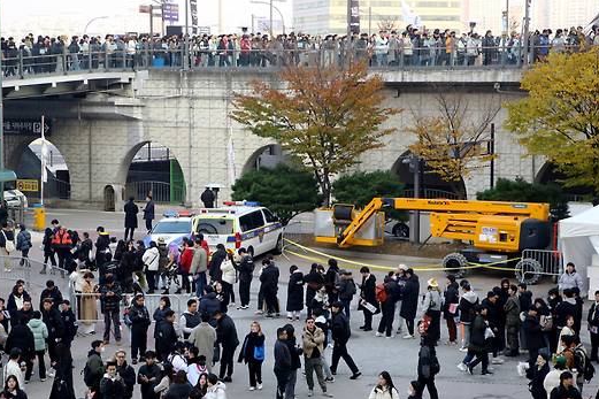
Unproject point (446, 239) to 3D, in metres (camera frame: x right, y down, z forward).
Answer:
(4.01, 1.10, 35.44)

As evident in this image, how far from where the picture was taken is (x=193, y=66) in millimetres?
47175

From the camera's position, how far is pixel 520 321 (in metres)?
22.7

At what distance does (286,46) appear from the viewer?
44.0m

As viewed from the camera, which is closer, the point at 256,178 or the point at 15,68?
the point at 256,178

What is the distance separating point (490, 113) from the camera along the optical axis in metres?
40.9

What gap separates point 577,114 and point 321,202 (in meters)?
8.21

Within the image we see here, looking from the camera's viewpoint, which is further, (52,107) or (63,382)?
(52,107)

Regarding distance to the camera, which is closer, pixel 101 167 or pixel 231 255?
pixel 231 255

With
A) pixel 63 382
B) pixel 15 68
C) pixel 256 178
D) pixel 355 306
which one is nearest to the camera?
pixel 63 382

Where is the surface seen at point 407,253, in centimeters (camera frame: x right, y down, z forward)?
(289, 144, 3468)

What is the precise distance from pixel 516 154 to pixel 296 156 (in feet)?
24.7

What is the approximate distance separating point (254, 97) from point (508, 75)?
808 centimetres

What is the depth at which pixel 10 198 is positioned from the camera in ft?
144

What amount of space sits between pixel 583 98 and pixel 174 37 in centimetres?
1980

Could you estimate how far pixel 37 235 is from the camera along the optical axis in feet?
129

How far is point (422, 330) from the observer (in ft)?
66.6

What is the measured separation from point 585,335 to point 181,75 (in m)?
25.5

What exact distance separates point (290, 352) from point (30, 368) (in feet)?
15.1

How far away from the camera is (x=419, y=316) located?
2648cm

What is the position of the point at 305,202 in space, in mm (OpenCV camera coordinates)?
(167, 100, 37721)

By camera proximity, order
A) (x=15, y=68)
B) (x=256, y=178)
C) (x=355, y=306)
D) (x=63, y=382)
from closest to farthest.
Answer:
1. (x=63, y=382)
2. (x=355, y=306)
3. (x=256, y=178)
4. (x=15, y=68)

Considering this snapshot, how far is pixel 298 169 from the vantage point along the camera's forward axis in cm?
3822
